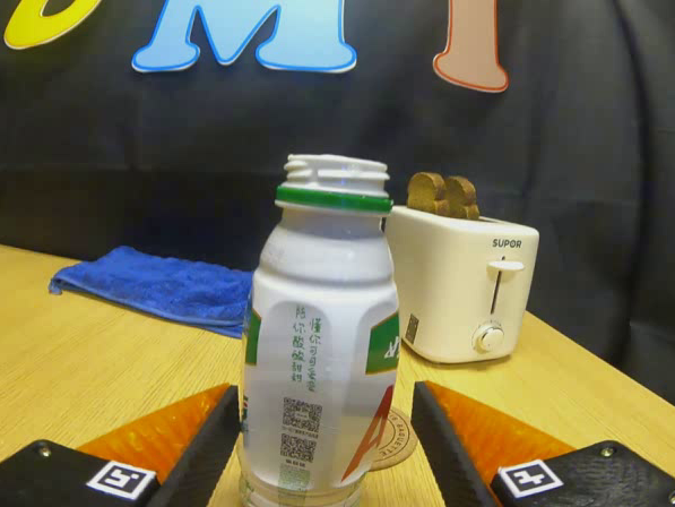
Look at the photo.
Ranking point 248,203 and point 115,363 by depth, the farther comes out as point 248,203.
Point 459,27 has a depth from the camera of 46 centimetres.
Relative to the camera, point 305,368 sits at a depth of 10 centimetres.
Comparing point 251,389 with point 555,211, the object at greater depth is point 555,211.
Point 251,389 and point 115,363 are 24 centimetres apart.
